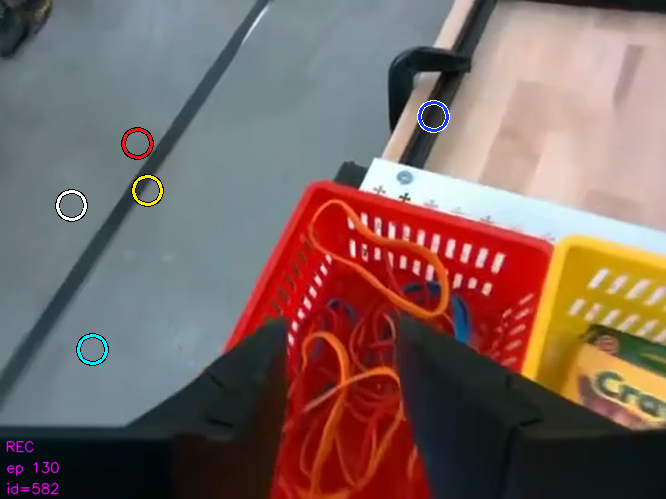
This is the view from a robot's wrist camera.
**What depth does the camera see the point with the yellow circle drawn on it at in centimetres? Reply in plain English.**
The camera's distance to the point with the yellow circle drawn on it comes out to 163 cm.

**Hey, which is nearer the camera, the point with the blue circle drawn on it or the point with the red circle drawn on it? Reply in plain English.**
Depth-wise, of the point with the blue circle drawn on it and the point with the red circle drawn on it, the nearer is the point with the blue circle drawn on it.

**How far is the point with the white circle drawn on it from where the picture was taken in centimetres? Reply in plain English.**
From where the picture was taken, the point with the white circle drawn on it is about 166 cm away.

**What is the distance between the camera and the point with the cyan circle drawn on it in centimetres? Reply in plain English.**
The z-distance from the camera to the point with the cyan circle drawn on it is 137 cm.

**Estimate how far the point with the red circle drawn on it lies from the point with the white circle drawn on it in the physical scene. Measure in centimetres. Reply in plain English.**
Taking depth into account, the point with the white circle drawn on it and the point with the red circle drawn on it are 35 cm apart.

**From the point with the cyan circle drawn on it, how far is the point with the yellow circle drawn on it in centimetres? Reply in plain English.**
As the crow flies, the point with the cyan circle drawn on it to the point with the yellow circle drawn on it is 60 cm.

